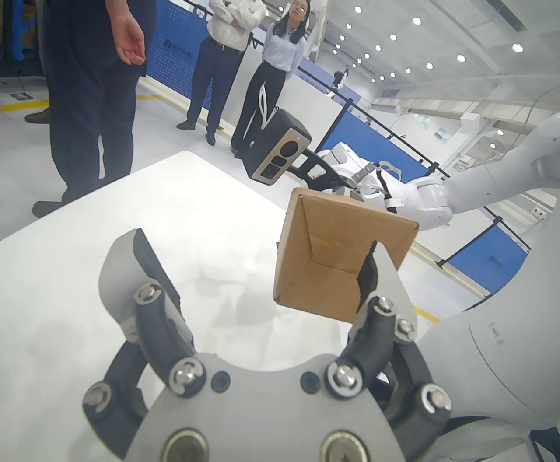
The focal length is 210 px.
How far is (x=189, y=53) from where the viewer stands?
8.150ft

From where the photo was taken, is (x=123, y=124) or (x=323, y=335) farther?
(x=123, y=124)

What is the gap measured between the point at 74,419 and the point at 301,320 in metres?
0.370

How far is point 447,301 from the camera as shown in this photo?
2.519 metres

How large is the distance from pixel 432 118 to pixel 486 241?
2979mm

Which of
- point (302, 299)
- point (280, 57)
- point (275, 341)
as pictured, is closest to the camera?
point (302, 299)

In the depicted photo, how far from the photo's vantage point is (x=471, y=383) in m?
0.318

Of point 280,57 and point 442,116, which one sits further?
point 442,116

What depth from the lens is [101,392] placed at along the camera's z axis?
0.198ft

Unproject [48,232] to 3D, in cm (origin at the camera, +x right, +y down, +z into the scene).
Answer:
(-32.9, -0.4, 29.4)

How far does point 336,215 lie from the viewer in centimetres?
13.7

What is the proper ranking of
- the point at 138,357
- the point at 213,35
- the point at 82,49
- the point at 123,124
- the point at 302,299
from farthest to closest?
the point at 213,35
the point at 123,124
the point at 82,49
the point at 302,299
the point at 138,357

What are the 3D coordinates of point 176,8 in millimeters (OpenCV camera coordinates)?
(-1082, -2678, 2250)

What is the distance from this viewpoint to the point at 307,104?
253.5cm

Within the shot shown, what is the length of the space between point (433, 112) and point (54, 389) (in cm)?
630.9

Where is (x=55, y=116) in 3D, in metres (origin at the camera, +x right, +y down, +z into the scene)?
(-0.708, -0.395, 0.636)

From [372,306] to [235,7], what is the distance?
7.012ft

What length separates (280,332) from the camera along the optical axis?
1.297 ft

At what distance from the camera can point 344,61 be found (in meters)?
5.136

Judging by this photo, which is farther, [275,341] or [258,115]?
[258,115]

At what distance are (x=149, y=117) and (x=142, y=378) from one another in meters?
2.637

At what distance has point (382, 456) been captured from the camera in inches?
1.61

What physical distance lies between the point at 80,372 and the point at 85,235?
0.675 feet
